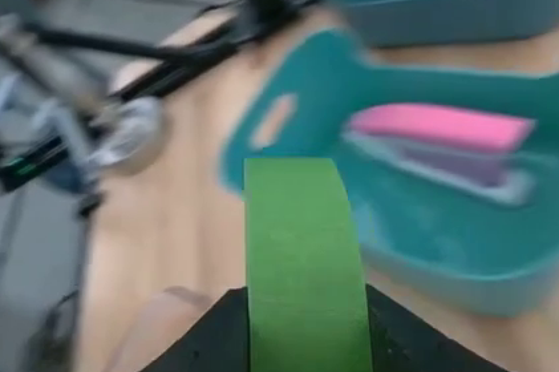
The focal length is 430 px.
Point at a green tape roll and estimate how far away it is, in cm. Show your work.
Location: (311, 351)
Endpoints: (249, 313), (366, 310)
Apparent size = sqrt((366 - 249)**2 + (313 - 310)**2) = 117 px
Actual size ~ 2.4 cm
Depth = focal length * actual size / apparent size = 430 * 2.4 / 117 = 8.8 cm
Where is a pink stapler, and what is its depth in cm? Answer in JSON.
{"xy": [450, 145], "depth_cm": 32.8}
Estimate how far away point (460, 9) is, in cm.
41.3
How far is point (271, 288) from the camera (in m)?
0.091
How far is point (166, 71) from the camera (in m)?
0.738
